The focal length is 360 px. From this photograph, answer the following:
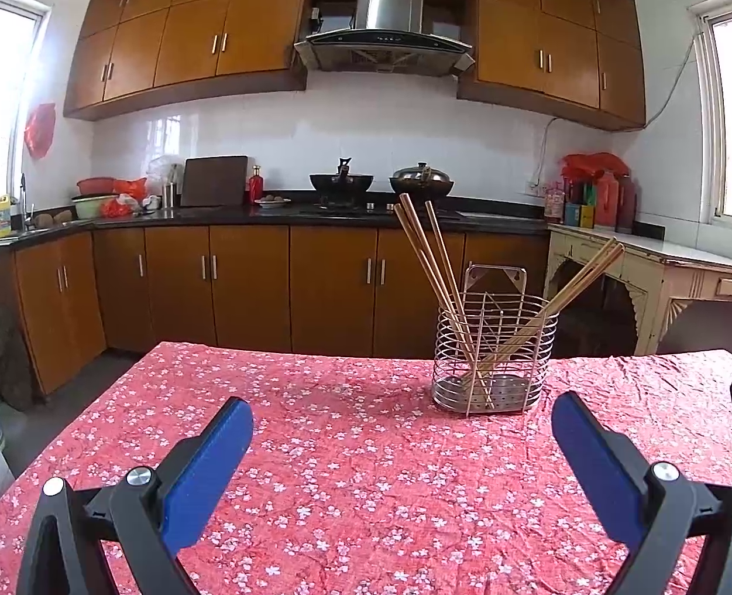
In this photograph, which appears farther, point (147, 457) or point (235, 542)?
point (147, 457)

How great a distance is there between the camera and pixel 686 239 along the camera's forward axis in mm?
1268

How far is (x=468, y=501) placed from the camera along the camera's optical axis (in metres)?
0.271

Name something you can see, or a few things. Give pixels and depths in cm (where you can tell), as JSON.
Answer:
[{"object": "wire holder", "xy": [491, 358]}, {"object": "counter", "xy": [345, 499], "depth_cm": 27.6}]

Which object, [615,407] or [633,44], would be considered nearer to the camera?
[615,407]

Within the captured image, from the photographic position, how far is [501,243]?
1.488m

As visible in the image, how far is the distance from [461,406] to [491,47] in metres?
1.754

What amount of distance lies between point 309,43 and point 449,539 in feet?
5.876

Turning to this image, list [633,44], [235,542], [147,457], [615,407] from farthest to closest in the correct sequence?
[633,44]
[615,407]
[147,457]
[235,542]

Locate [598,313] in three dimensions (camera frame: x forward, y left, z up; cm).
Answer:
(129.6, -97.3, -7.1)

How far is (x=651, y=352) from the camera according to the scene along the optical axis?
0.776m

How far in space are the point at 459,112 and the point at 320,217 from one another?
108.2cm

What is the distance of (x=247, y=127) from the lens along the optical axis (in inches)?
73.61

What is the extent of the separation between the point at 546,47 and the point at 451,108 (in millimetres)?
669

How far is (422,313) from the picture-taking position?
1.584 metres

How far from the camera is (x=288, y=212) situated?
156.3 centimetres

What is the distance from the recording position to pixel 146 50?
54.19 inches

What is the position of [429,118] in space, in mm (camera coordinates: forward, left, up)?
(1850, -343, 1019)
